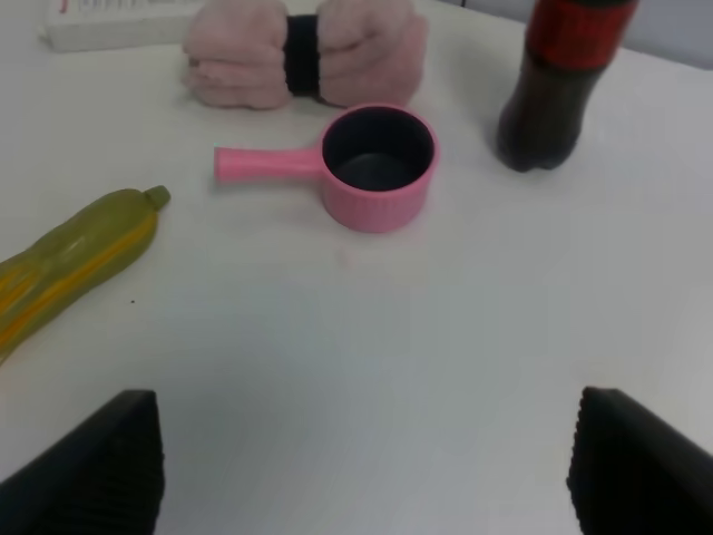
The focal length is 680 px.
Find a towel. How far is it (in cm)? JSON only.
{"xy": [362, 50], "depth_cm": 51.9}
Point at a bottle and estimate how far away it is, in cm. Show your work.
Location: (562, 84)
Endpoints: (523, 61), (590, 91)
Size in the image = sqrt((590 - 523)^2 + (91 - 61)^2) = 73 px
Actual size: about 5.2 cm
Depth = focal length * actual size / size in the image = 680 * 5.2 / 73 = 48.4 cm
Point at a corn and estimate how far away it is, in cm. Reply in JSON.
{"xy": [72, 269], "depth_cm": 45.0}
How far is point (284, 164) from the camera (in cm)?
47.7
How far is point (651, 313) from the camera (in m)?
0.49
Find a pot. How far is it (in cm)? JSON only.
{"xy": [378, 167], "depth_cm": 54.5}
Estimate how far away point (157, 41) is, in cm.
61.9
